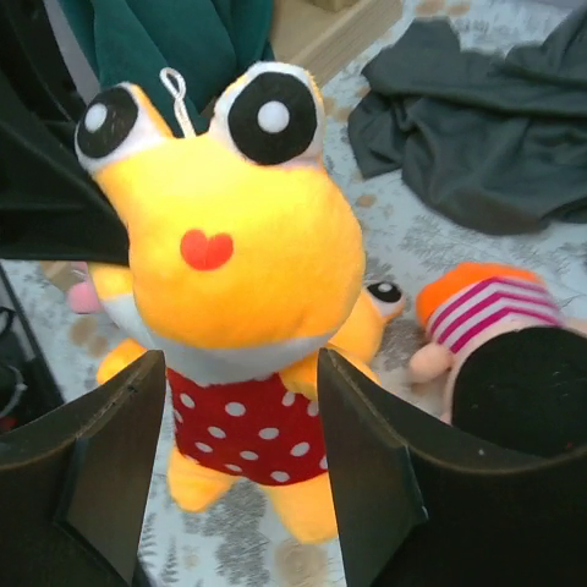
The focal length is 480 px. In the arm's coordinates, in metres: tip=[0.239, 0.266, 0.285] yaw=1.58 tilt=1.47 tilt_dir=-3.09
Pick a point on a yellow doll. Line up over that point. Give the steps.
Yellow doll: pixel (242, 280)
Where the gripper would land: (386, 510)
Gap right in the image: about 0.006 m, after correcting for the viewing angle (in raw pixels, the point is left of the landing spot)
Gap up in the image: about 0.021 m
Image right, in the arm's axes = (cos(yaw), sin(yaw)) = (cos(1.58), sin(1.58)) = (-0.009, 1.000)
Image up, in the arm's axes = (-sin(yaw), cos(yaw)) = (-1.000, -0.009)
Move = gap right * image right + gap up * image up = 0.006 * (-0.009, 1.000) + 0.021 * (-1.000, -0.009) = (-0.021, 0.006) m
Target = tip + move = (0.239, 0.266) + (-0.021, 0.006) = (0.218, 0.272) m
Length of the move = sqrt((-0.021)^2 + 0.006^2) = 0.022 m
Lined up to begin with (within 0.02 m)? 0.022 >= 0.02, so no
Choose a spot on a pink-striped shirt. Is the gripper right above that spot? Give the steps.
Pink-striped shirt: pixel (495, 300)
Where the gripper would land: (386, 510)
Gap right in the image: about 0.105 m
Gap up in the image: about 0.114 m
Image right, in the arm's axes = (cos(yaw), sin(yaw)) = (cos(1.58), sin(1.58)) = (-0.009, 1.000)
Image up, in the arm's axes = (-sin(yaw), cos(yaw)) = (-1.000, -0.009)
Move = gap right * image right + gap up * image up = 0.105 * (-0.009, 1.000) + 0.114 * (-1.000, -0.009) = (-0.115, 0.104) m
Target = tip + move = (0.239, 0.266) + (-0.115, 0.104) = (0.124, 0.370) m
Length of the move = sqrt((-0.115)^2 + 0.104^2) = 0.155 m
Lined up (within 0.02 m)? 0.155 >= 0.02, so no
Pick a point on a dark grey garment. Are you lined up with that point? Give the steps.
Dark grey garment: pixel (515, 143)
Where the gripper would land: (386, 510)
Gap right in the image: about 0.169 m
Gap up in the image: about 0.292 m
Image right, in the arm's axes = (cos(yaw), sin(yaw)) = (cos(1.58), sin(1.58)) = (-0.009, 1.000)
Image up, in the arm's axes = (-sin(yaw), cos(yaw)) = (-1.000, -0.009)
Move = gap right * image right + gap up * image up = 0.169 * (-0.009, 1.000) + 0.292 * (-1.000, -0.009) = (-0.294, 0.166) m
Target = tip + move = (0.239, 0.266) + (-0.294, 0.166) = (-0.055, 0.432) m
Length of the move = sqrt((-0.294)^2 + 0.166^2) = 0.338 m
Lined up (within 0.02 m)? 0.338 >= 0.02, so no
